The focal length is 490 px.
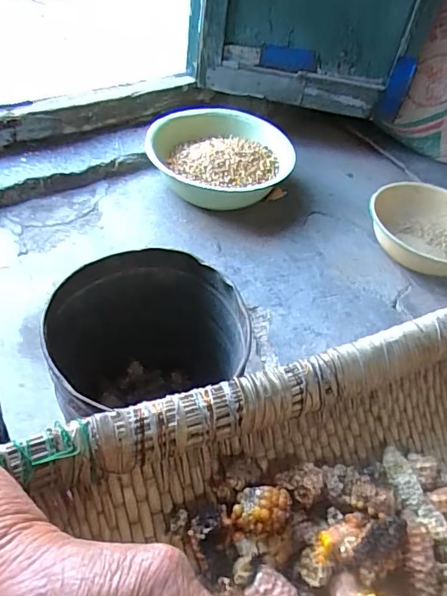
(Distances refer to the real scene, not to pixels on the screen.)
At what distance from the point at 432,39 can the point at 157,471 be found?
120.8 centimetres

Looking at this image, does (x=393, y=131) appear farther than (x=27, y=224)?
Yes

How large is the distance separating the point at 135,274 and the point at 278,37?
849 millimetres

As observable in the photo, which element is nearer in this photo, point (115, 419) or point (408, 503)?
point (115, 419)

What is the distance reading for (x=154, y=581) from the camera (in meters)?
0.187

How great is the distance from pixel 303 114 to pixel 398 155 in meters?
0.307

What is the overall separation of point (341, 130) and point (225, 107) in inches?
13.41

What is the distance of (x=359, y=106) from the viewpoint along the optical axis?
4.150ft

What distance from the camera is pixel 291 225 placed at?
1146 mm

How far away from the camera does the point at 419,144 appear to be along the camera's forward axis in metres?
1.359

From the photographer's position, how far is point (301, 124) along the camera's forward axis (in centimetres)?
135.1

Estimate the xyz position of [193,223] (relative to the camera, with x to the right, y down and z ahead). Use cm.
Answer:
(-6.9, -17.2, 111.4)

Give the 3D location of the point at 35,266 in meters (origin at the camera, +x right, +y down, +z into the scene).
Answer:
(-0.376, -0.063, 0.968)

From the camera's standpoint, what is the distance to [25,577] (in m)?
0.184

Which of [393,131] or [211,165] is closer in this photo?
[211,165]

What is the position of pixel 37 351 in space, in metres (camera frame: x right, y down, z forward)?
(-0.316, 0.091, 0.822)

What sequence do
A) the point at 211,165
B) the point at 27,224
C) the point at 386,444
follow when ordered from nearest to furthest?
1. the point at 386,444
2. the point at 27,224
3. the point at 211,165

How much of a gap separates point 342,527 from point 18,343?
667 millimetres

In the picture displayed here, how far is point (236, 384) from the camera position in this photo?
1.209 feet

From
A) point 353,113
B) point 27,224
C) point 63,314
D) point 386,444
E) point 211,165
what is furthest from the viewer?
point 353,113

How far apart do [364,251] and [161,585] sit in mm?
1031

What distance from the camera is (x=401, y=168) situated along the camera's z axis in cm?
136.8

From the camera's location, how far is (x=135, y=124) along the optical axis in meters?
1.233
